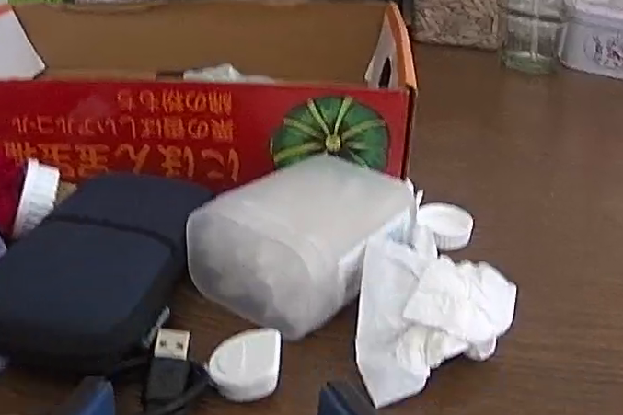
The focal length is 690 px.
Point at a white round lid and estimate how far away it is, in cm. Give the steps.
Location: (244, 362)
Edge pixels: (206, 364), (279, 364)
Size in pixels = 279 - 206 = 73 px
Physical size: about 2.6 cm
Distance from the camera = focal length * physical size / size in pixels = 690 * 2.6 / 73 = 24.6 cm
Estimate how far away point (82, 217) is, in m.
0.298
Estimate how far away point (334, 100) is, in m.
0.322
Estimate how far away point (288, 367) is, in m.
0.256
